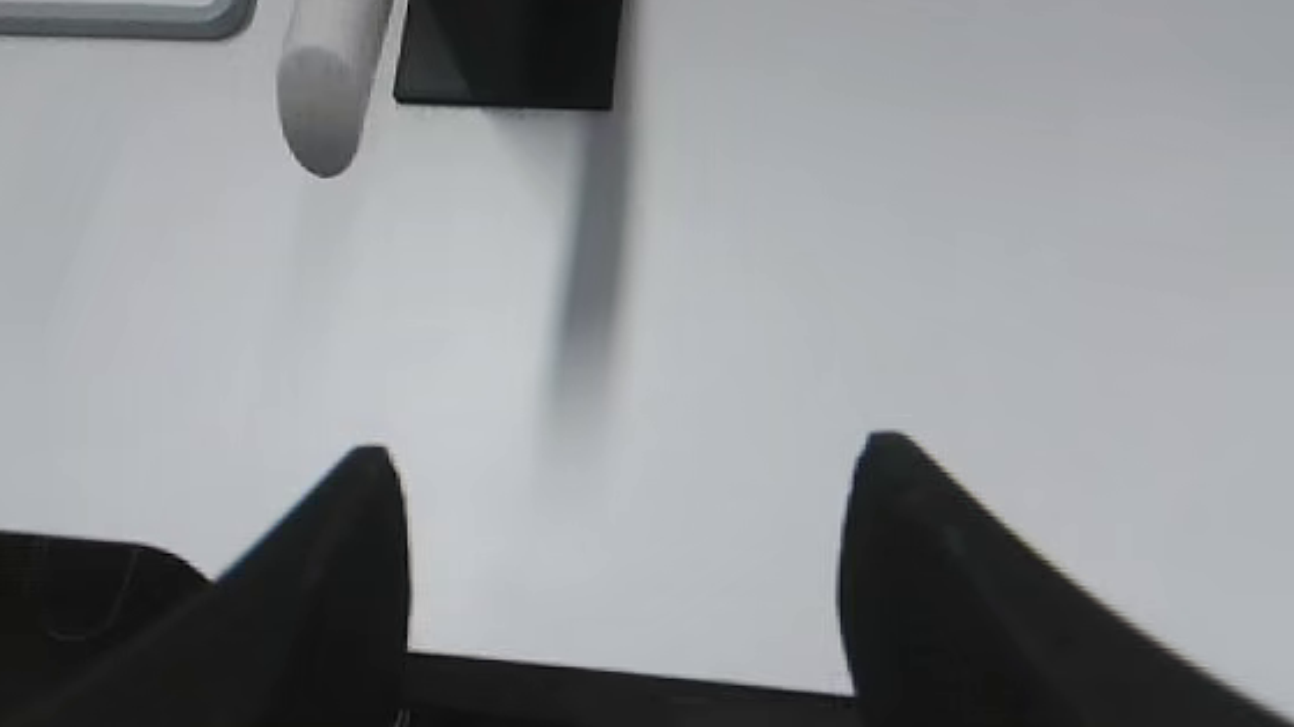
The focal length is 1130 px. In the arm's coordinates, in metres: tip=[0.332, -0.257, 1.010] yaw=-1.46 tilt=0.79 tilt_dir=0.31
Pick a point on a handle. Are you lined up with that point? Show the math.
Handle: at (343, 3)
Spot straight below the gripper: (769, 636)
Gap right in the image ~ -0.075 m
Gap up in the image ~ 0.126 m
Image right, in the arm's axes = (cos(yaw), sin(yaw)) = (cos(-1.46), sin(-1.46)) = (0.111, -0.994)
Image up, in the arm's axes = (-sin(yaw), cos(yaw)) = (0.994, 0.111)
Move = gap right * image right + gap up * image up = -0.075 * (0.111, -0.994) + 0.126 * (0.994, 0.111) = (0.117, 0.089) m
Goal = tip + move = (0.332, -0.257) + (0.117, 0.089) = (0.449, -0.168) m
Distance to move = sqrt(0.117**2 + 0.089**2) = 0.147 m
Lined up (within 0.02 m)? 0.147 >= 0.02, so no
